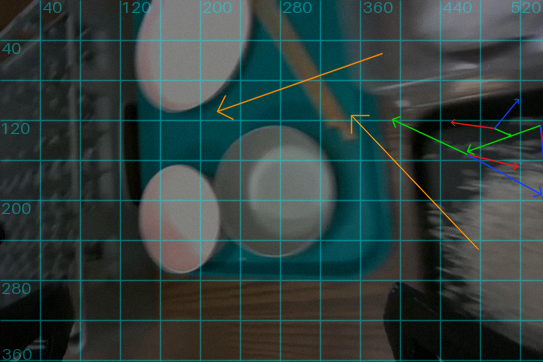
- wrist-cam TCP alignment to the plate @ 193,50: left 4.6 cm, up 4.8 cm
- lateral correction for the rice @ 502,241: right
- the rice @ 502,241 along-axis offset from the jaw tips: 12.8 cm
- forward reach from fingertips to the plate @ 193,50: 37.6 cm
